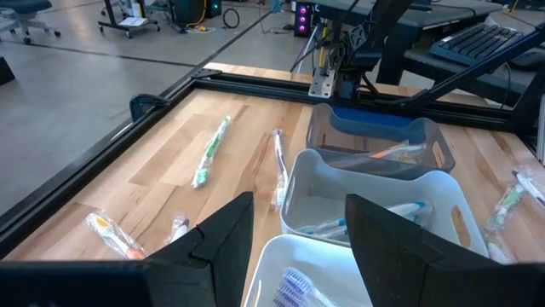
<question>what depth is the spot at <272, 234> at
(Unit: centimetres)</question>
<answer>around 35.1 cm</answer>
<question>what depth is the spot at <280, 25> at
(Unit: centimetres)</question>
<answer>around 432.2 cm</answer>
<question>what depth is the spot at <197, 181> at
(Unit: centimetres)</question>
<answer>around 41.1 cm</answer>
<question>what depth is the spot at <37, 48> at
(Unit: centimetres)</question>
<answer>around 328.9 cm</answer>
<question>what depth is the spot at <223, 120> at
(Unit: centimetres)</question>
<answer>around 54.5 cm</answer>
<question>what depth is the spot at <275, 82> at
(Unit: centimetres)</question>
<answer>around 68.9 cm</answer>
